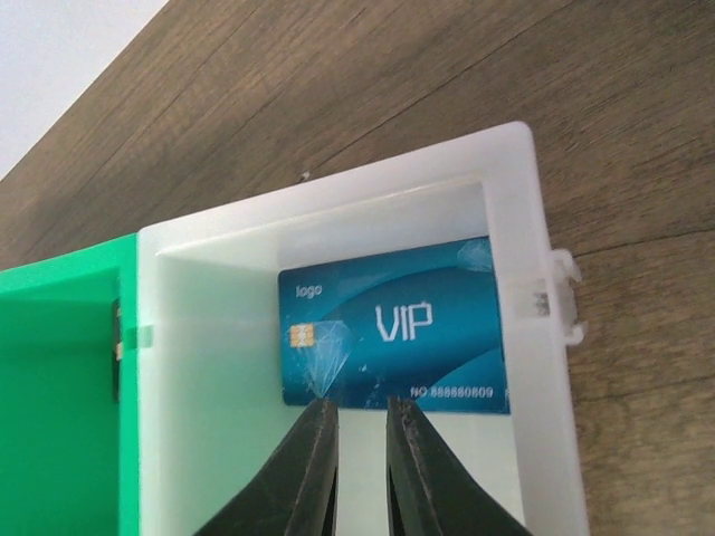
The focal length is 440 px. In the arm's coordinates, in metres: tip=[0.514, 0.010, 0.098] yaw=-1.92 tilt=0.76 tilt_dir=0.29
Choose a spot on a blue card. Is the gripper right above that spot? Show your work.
Blue card: pixel (403, 324)
Going straight down, the gripper lands at: (445, 394)
Gap right in the picture ≈ -0.013 m
Gap up in the picture ≈ 0.023 m
Picture right, in the arm's axes = (cos(yaw), sin(yaw)) = (cos(-1.92), sin(-1.92)) = (-0.342, -0.940)
Picture up, in the arm's axes = (-sin(yaw), cos(yaw)) = (0.940, -0.342)
Move = gap right * picture right + gap up * picture up = -0.013 * (-0.342, -0.940) + 0.023 * (0.940, -0.342) = (0.026, 0.004) m
New position = tip + move = (0.514, 0.010) + (0.026, 0.004) = (0.540, 0.014) m
Distance to move = sqrt(0.026^2 + 0.004^2) = 0.026 m
Lined up (within 0.02 m)? 0.026 >= 0.02, so no
